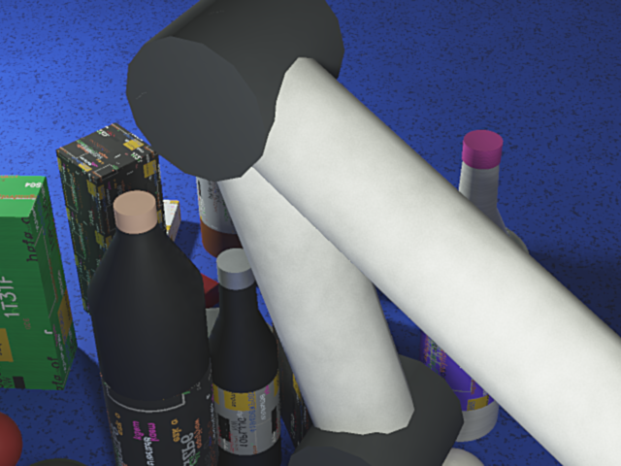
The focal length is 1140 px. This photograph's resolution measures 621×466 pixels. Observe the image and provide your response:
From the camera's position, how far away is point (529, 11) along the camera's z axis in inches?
67.17

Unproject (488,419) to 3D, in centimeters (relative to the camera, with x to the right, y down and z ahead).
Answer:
(16.1, 16.9, 103.5)

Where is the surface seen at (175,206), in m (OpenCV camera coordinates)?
(-0.153, -0.030, 1.282)

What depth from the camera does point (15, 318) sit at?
1038 millimetres

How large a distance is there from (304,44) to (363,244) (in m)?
0.120

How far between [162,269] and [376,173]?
0.880ft

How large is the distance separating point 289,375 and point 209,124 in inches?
16.17

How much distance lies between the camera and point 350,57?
160.2cm

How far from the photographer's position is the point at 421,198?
1.956ft

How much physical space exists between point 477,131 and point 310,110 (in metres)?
0.312

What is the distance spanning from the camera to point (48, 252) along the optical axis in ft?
3.366

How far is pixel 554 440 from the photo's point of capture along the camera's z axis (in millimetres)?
577

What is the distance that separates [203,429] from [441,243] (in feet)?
1.295

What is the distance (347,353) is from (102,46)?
104.2cm

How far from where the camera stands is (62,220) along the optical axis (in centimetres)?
130.9

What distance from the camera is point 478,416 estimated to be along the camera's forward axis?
1.024 m

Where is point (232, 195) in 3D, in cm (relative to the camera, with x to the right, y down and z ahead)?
(-4.6, -2.2, 66.9)

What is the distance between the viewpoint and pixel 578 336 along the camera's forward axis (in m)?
0.574
